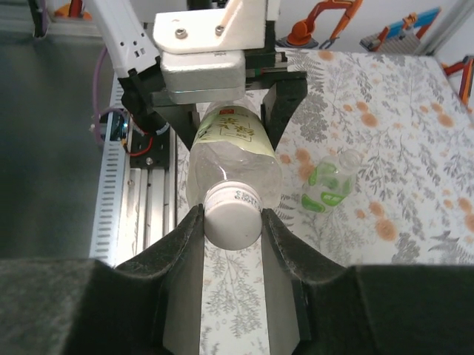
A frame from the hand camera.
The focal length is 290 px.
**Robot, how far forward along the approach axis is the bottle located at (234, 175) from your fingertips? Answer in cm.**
2.6 cm.

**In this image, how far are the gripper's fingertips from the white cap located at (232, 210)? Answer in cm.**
1.2 cm.

